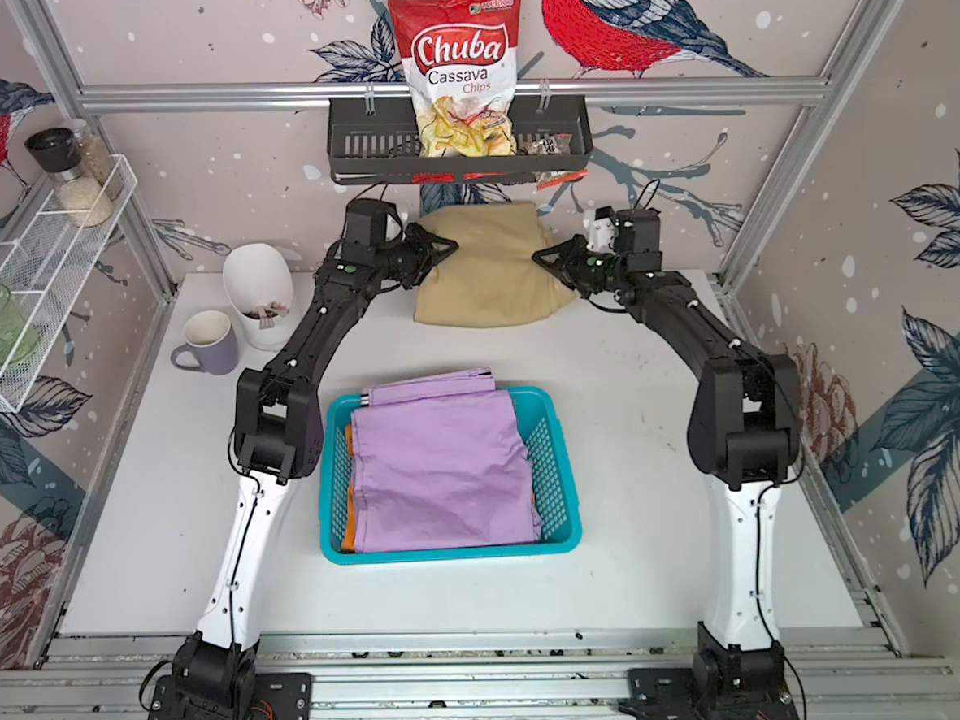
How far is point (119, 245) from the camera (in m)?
1.125
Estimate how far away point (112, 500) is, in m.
0.948
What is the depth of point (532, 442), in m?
0.943
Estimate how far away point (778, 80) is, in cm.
95.2
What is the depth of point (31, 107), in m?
0.873
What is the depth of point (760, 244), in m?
1.173
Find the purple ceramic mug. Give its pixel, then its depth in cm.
(209, 335), 106.8 cm
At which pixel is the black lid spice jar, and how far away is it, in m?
(59, 152), 0.798 m
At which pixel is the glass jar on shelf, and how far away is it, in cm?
(88, 200), 84.2 cm
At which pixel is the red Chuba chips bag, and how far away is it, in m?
(459, 49), 0.815 m
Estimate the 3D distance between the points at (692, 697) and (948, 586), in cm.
37.6
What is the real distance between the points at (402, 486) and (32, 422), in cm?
55.6
